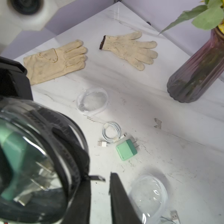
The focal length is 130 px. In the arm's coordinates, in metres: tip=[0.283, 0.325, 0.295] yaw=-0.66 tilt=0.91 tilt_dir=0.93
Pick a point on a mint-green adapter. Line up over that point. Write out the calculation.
Mint-green adapter: at (13, 143)
Spot straight below the gripper: (102, 176)
Error right in the picture ≈ -0.050 m
Error up in the picture ≈ 0.018 m
Picture right, in the arm's axes = (cos(yaw), sin(yaw)) = (cos(-0.66), sin(-0.66)) = (0.790, -0.613)
Picture up, in the arm's axes = (-sin(yaw), cos(yaw)) = (0.613, 0.790)
Move = error right × picture right + error up × picture up = -0.050 × (0.790, -0.613) + 0.018 × (0.613, 0.790) = (-0.028, 0.045) m
New position = tip + move = (0.283, 0.325) + (-0.028, 0.045) = (0.255, 0.370) m
Length of the move = √((-0.028)² + 0.045²) = 0.053 m
Lined up before the move (within 0.02 m)? 0.053 ≥ 0.02, so no
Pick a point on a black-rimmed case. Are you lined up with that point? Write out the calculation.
Black-rimmed case: at (38, 164)
Spot straight below the gripper: (102, 176)
Error right in the picture ≈ -0.036 m
Error up in the picture ≈ 0.009 m
Picture right, in the arm's axes = (cos(yaw), sin(yaw)) = (cos(-0.66), sin(-0.66)) = (0.790, -0.613)
Picture up, in the arm's axes = (-sin(yaw), cos(yaw)) = (0.613, 0.790)
Move = error right × picture right + error up × picture up = -0.036 × (0.790, -0.613) + 0.009 × (0.613, 0.790) = (-0.023, 0.029) m
New position = tip + move = (0.283, 0.325) + (-0.023, 0.029) = (0.260, 0.354) m
Length of the move = √((-0.023)² + 0.029²) = 0.037 m
Lined up (within 0.02 m)? 0.037 ≥ 0.02, so no
